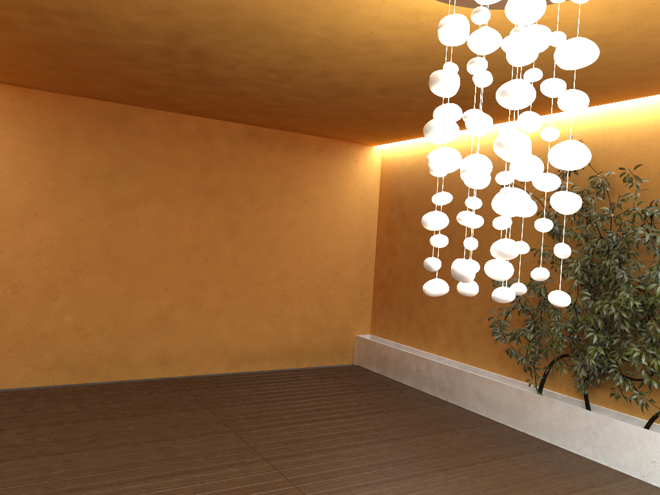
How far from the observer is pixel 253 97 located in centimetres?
547

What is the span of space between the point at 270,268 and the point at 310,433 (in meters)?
2.63

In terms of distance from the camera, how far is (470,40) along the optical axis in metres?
2.69

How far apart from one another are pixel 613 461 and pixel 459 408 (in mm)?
1667

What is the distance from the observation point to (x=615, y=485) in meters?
4.23

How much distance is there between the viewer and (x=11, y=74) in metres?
5.17

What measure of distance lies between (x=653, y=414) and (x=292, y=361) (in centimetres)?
414

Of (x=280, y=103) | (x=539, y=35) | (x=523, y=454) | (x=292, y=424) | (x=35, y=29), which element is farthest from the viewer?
(x=280, y=103)

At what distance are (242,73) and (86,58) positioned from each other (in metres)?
1.21

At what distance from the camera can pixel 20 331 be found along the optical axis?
575 cm

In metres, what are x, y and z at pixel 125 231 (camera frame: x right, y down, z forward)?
(-2.22, -0.17, 6.21)

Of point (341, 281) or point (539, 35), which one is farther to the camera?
point (341, 281)

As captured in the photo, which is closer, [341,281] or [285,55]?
[285,55]

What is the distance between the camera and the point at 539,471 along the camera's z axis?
4.41 metres

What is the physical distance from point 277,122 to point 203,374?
3079 millimetres

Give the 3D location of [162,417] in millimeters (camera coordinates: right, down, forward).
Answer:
(-1496, 1519, 5092)

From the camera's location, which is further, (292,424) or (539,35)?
(292,424)

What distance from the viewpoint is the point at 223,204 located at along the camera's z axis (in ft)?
22.2

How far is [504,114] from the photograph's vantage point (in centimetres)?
550

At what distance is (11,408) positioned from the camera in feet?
16.7

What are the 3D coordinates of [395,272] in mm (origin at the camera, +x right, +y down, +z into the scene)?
(861, 327, 7522)

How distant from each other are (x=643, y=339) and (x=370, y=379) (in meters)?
3.38

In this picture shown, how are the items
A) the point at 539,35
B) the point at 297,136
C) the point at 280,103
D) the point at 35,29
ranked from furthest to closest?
the point at 297,136 > the point at 280,103 > the point at 35,29 > the point at 539,35
